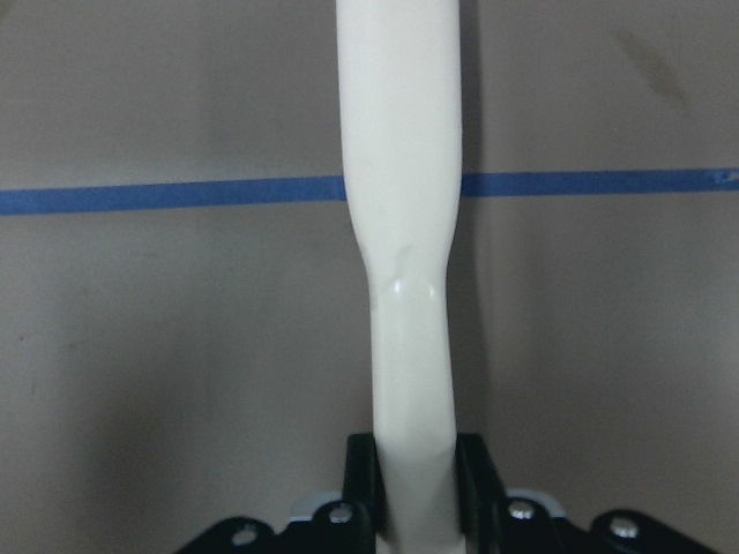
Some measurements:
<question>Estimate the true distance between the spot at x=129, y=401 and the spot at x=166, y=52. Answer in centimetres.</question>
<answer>about 14.1 centimetres</answer>
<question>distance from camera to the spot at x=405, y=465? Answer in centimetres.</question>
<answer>about 14.3 centimetres</answer>
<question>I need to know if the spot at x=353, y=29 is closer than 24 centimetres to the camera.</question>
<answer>yep</answer>
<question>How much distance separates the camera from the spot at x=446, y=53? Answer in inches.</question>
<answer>about 6.3 inches</answer>
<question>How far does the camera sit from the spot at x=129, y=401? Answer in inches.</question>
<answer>about 8.5 inches</answer>
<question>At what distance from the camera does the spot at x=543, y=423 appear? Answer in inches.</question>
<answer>about 9.0 inches</answer>
